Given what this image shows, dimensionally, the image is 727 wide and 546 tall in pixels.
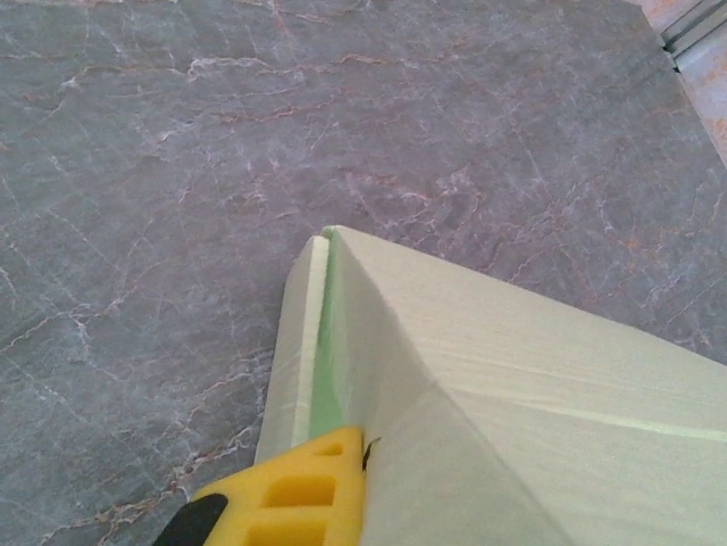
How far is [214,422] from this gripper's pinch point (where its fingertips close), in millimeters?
79

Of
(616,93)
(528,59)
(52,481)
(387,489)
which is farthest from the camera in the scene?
(616,93)

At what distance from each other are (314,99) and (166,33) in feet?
0.234

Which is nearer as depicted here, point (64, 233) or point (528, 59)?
point (64, 233)

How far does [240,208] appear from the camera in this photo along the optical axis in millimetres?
184

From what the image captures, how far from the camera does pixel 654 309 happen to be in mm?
287

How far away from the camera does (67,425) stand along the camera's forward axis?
0.439 ft

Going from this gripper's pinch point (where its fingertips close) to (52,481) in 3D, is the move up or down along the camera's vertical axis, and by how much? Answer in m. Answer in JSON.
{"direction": "down", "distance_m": 0.025}

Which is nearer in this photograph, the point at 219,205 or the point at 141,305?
the point at 141,305

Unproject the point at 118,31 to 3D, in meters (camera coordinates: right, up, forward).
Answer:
(-0.102, 0.103, 0.188)

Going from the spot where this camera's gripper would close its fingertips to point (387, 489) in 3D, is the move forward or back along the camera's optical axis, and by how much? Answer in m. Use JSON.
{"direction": "back", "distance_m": 0.030}

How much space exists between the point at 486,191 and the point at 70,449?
224 mm

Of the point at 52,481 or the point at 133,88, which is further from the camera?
the point at 133,88

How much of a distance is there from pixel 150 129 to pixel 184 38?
5.4 centimetres

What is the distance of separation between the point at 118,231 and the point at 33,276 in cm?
3.0

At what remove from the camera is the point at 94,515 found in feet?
0.424

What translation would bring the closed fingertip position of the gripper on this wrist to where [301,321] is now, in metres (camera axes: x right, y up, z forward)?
(-0.019, 0.020, 0.047)

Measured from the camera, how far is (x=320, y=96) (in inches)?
8.89

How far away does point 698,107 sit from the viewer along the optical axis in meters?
0.511

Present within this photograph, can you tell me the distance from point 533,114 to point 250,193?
216 millimetres

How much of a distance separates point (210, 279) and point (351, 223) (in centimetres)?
6.9

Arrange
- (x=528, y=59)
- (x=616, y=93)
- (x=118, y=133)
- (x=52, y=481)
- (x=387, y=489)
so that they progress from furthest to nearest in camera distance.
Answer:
(x=616, y=93), (x=528, y=59), (x=118, y=133), (x=52, y=481), (x=387, y=489)

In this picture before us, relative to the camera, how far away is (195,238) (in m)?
0.171

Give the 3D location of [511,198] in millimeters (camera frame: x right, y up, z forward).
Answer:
(90, 44, 262)

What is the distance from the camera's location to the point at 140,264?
0.159 meters

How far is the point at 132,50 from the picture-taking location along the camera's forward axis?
0.188 meters

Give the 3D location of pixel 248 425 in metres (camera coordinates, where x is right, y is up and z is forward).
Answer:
(-0.039, -0.053, 0.156)
